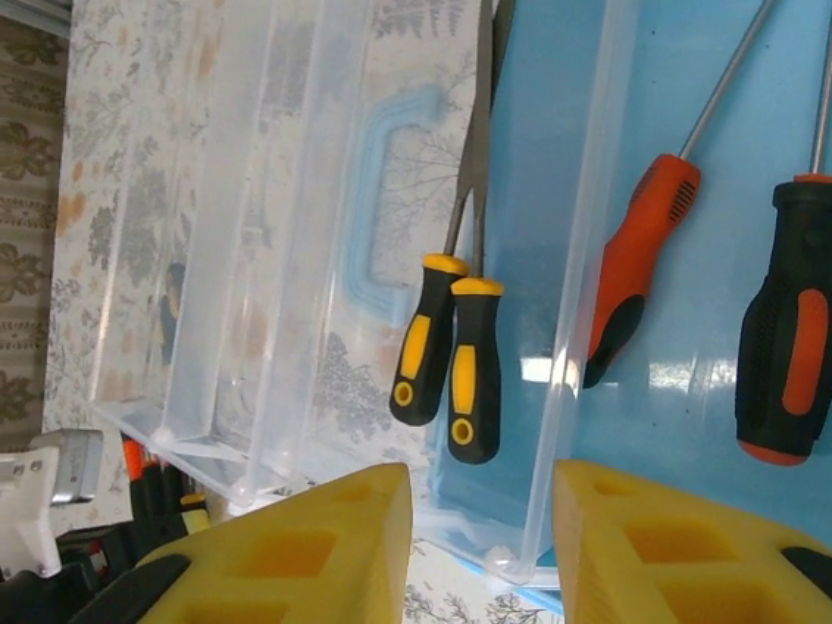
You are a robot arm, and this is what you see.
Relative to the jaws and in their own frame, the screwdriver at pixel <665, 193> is 7.4 cm to the right, 0.4 cm up and 14.6 cm forward.
